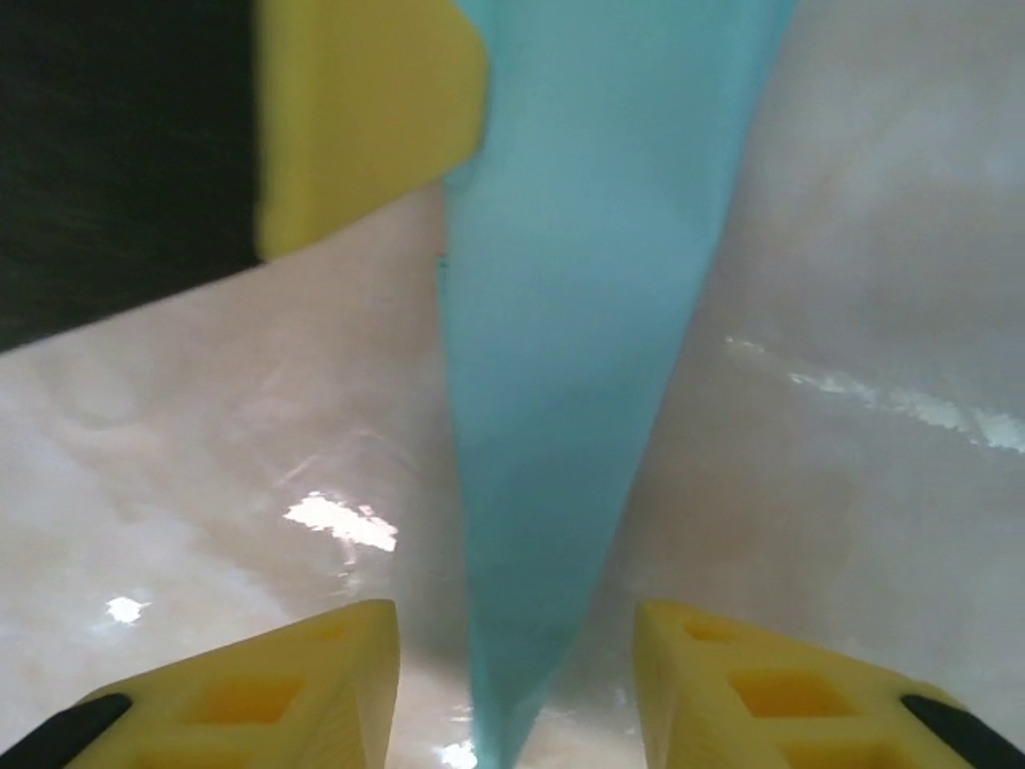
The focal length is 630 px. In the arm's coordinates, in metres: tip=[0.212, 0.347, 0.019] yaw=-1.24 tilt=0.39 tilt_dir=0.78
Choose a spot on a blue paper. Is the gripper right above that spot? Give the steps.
Blue paper: at (588, 204)
Where the gripper would land: (525, 605)
Error right in the image: about 0.011 m
Error up in the image: about 0.062 m
Image right, in the arm's axes = (cos(yaw), sin(yaw)) = (cos(-1.24), sin(-1.24)) = (0.325, -0.946)
Image up, in the arm's axes = (-sin(yaw), cos(yaw)) = (0.946, 0.325)
Move = error right * image right + error up * image up = 0.011 * (0.325, -0.946) + 0.062 * (0.946, 0.325) = (0.062, 0.010) m
Goal = tip + move = (0.212, 0.347) + (0.062, 0.010) = (0.274, 0.357) m
Distance to move = sqrt(0.062^2 + 0.010^2) = 0.063 m
Lined up (within 0.02 m)? 0.063 >= 0.02, so no
